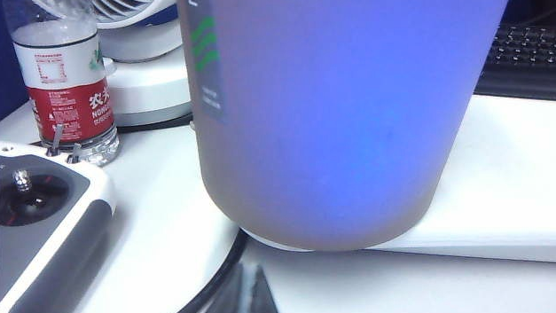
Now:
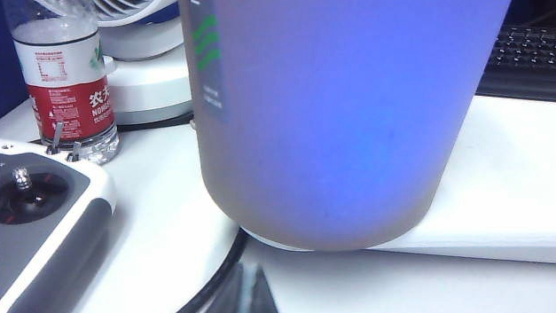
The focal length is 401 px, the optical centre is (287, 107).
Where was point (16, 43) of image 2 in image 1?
[16, 45]
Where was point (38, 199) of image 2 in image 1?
[38, 200]
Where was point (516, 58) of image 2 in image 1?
[515, 57]
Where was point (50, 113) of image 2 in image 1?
[50, 115]
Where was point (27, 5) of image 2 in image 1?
[27, 8]
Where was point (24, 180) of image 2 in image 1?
[24, 182]
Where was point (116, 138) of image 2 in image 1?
[116, 140]
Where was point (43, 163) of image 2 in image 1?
[43, 165]
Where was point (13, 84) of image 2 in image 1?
[13, 86]
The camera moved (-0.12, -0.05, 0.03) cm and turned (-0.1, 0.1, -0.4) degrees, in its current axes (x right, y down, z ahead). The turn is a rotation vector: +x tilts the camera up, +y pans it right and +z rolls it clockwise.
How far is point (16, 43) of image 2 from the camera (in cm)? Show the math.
Match in image 1: (16, 45)
Lens distortion: small
Without the rotation = (16, 45) rotated by (0.1, -0.1, 0.4) degrees = (15, 42)
Parallax in x = 15 - 16 = -1 px, too small to triangulate
Estimated depth ≈ 31.5 cm
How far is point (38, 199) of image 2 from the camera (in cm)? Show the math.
Match in image 1: (38, 200)
Lens distortion: small
Without the rotation = (38, 200) rotated by (0.1, -0.1, 0.4) degrees = (36, 198)
Parallax in x = 36 - 38 = -2 px, too small to triangulate
Estimated depth ≈ 26.7 cm
